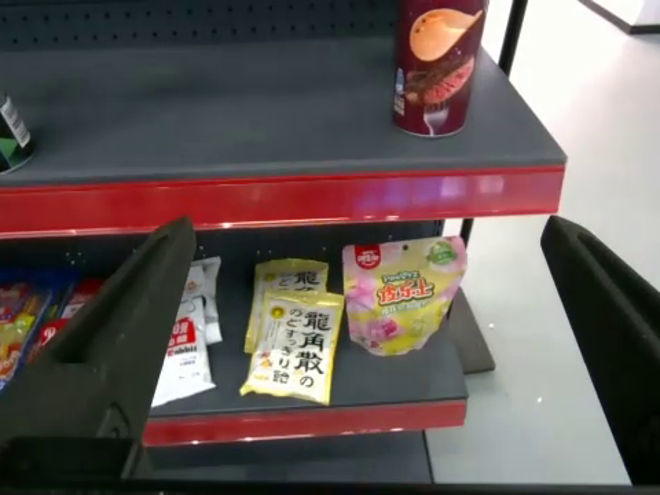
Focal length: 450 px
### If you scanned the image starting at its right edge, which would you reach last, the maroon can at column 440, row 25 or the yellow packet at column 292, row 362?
the yellow packet

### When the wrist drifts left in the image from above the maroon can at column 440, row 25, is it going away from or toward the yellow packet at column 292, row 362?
toward

